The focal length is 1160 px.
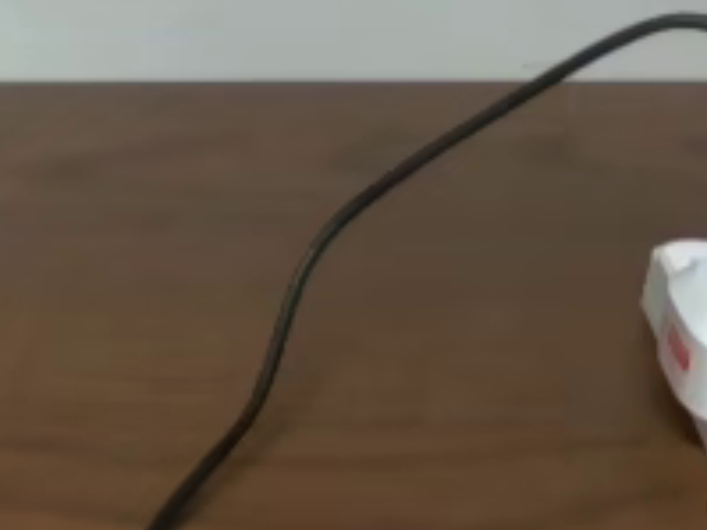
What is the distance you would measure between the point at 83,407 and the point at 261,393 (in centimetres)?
6.0

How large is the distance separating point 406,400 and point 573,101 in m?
0.263

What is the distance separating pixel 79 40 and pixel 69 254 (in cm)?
18.1

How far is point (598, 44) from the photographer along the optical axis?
0.610 m

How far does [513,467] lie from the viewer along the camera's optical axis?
0.365m

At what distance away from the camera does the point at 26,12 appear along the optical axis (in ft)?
1.946

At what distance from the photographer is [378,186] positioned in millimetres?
516

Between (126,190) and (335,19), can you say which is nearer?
(126,190)

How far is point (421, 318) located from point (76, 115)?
9.42 inches

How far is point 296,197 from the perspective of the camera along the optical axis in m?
0.512

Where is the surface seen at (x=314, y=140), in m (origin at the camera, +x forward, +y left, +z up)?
(0.558, 0.020, 0.060)

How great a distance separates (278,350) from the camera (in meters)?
0.409

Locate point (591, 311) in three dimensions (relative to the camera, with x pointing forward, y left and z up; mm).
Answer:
(440, -86, -17)

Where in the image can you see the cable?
[261, 393]

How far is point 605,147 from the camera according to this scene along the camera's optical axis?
558 mm

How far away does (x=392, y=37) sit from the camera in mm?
611

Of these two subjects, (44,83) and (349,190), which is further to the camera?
(44,83)

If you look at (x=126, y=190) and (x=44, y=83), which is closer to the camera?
(x=126, y=190)
